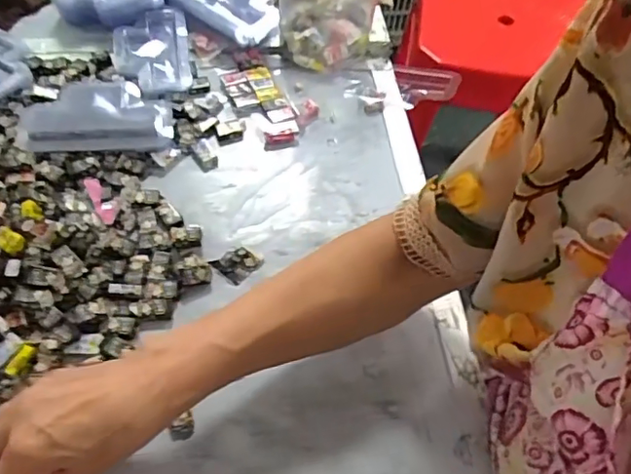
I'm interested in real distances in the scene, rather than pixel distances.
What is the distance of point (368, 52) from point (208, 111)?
20.7 cm

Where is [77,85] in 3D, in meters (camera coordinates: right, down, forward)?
(-0.231, -0.145, 0.538)

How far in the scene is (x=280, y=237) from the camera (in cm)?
50.3

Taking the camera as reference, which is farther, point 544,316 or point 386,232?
point 386,232

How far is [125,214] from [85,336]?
11.9 cm

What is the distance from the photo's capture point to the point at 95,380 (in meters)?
0.334

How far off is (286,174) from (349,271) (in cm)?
19.0

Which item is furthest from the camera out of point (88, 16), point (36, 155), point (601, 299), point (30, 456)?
point (88, 16)

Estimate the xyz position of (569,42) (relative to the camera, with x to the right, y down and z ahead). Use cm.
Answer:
(11.9, -9.1, 27.8)

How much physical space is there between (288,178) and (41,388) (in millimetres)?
294

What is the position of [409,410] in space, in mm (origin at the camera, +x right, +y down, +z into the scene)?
(70, 131, 422)

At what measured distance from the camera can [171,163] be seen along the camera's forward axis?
0.530 m

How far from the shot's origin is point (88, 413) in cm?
31.8

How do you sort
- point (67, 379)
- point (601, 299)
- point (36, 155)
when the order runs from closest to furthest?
point (601, 299) < point (67, 379) < point (36, 155)

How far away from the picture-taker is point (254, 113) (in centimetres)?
57.1

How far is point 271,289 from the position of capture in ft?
1.257

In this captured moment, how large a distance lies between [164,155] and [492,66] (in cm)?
72.0

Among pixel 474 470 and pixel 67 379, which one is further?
pixel 474 470

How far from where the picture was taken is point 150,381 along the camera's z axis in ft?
1.087

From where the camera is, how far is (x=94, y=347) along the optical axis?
424 mm

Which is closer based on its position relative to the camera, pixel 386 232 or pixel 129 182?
pixel 386 232

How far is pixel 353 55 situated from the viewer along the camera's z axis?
0.635 metres

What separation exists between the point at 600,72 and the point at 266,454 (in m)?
0.310
